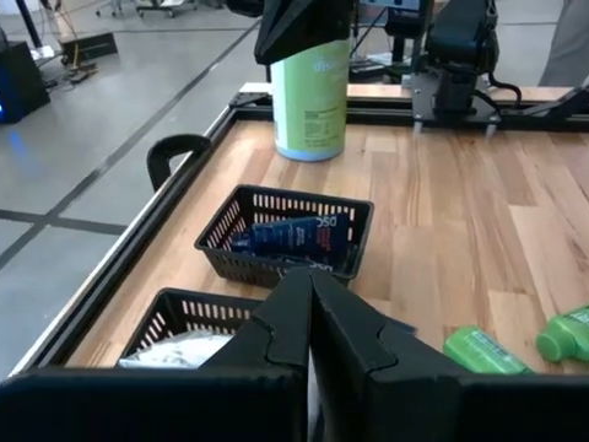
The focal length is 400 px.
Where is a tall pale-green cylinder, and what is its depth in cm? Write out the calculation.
Position in the image: (309, 75)
Edges: (274, 100), (345, 100)
Size in the image = 345 − 274 = 71 px
True size ≈ 9.8 cm
Distance = focal length × true size ÷ size in the image = 400 × 9.8 ÷ 71 = 55.2 cm
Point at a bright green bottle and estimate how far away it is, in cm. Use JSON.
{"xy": [584, 333], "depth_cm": 30.3}
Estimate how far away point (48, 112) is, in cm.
327.7
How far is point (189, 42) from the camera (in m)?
4.585
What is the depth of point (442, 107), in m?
0.625
